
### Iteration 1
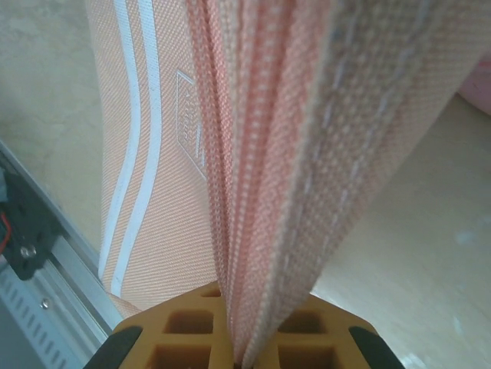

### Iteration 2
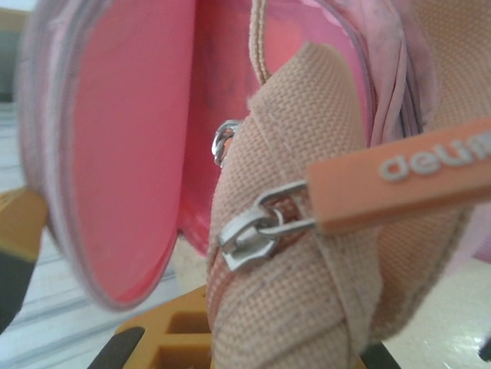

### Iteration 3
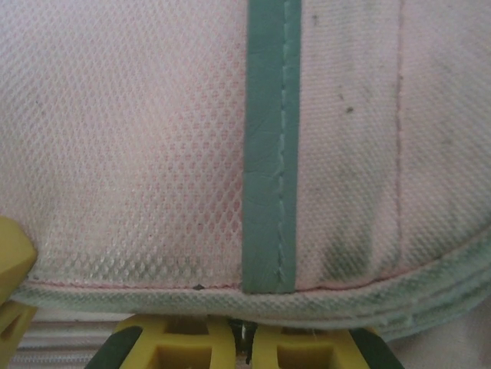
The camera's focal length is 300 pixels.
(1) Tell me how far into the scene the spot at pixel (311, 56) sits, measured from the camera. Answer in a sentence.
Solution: The estimated depth of the spot at pixel (311, 56) from the camera is 6.3 cm.
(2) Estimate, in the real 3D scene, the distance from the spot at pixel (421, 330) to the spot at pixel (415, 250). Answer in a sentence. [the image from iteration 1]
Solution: The spot at pixel (421, 330) and the spot at pixel (415, 250) are 4.2 cm apart.
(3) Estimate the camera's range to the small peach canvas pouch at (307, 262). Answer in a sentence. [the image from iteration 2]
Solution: The small peach canvas pouch at (307, 262) has a depth from the camera of 5.5 cm.
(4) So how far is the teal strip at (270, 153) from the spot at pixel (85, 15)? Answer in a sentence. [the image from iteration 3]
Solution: The distance separating the teal strip at (270, 153) and the spot at pixel (85, 15) is roughly 5.8 cm.
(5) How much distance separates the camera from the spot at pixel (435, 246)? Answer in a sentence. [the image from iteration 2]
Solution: In camera coordinates, the spot at pixel (435, 246) has a depth of 6.5 cm.
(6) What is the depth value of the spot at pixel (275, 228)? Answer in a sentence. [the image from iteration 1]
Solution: The spot at pixel (275, 228) has a depth from the camera of 5.1 cm.
